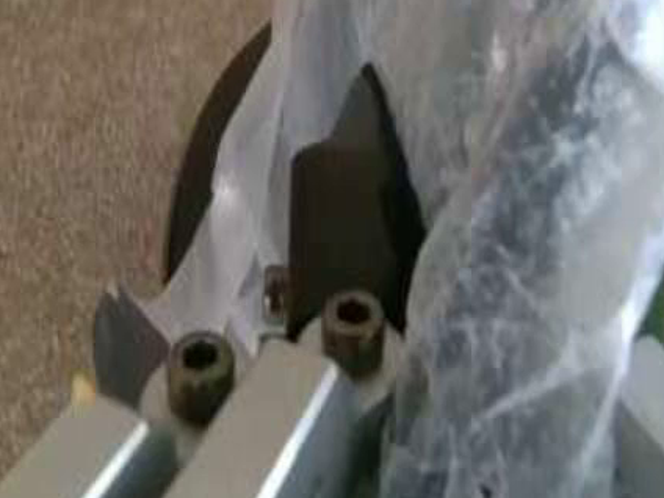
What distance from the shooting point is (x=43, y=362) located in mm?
334

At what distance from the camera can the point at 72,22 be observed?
35.3 centimetres

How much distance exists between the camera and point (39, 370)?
333 mm

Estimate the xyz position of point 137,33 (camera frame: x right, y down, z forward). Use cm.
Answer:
(-9.5, -7.9, 36.5)

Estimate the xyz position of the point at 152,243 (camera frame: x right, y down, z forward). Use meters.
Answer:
(-0.084, -0.002, 0.357)

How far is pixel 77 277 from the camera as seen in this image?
34.3 centimetres

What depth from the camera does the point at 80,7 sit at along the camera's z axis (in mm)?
355

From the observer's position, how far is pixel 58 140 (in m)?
0.345

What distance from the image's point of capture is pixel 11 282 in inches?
13.06

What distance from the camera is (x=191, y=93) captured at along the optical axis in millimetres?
372

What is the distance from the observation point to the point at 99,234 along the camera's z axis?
348 millimetres
